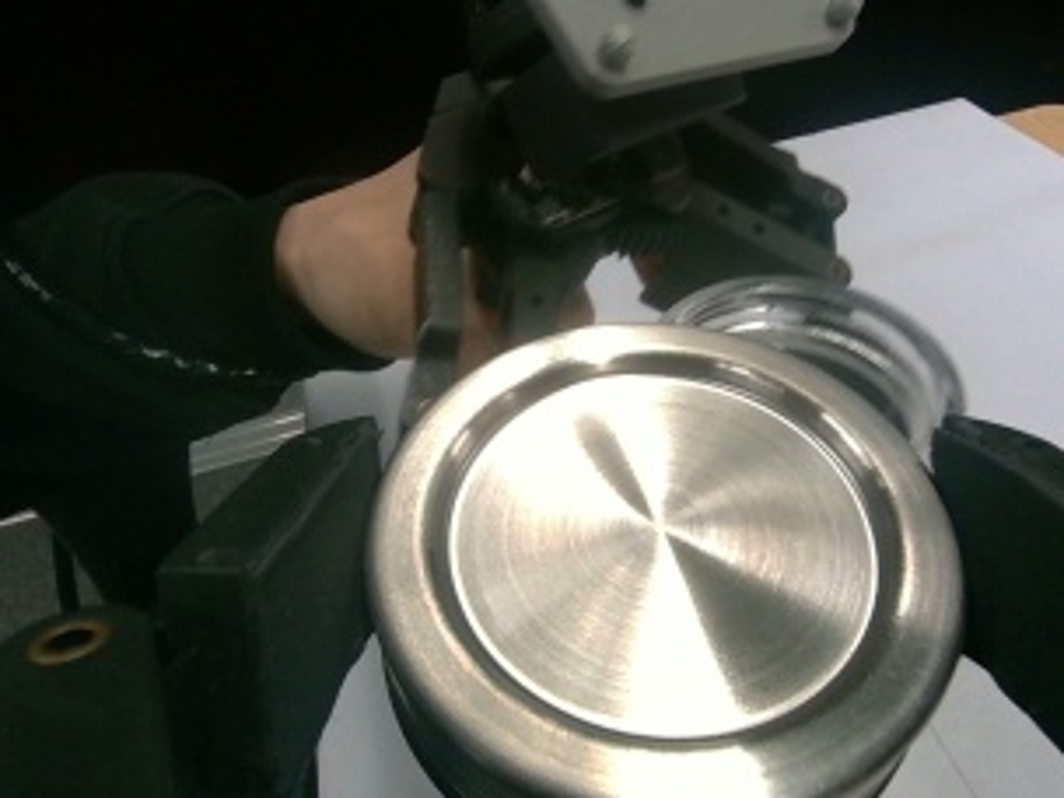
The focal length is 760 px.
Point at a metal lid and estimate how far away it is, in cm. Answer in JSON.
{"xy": [666, 565], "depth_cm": 7.9}
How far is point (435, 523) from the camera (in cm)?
8.2
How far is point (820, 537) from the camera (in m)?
0.081
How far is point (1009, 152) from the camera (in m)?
0.503
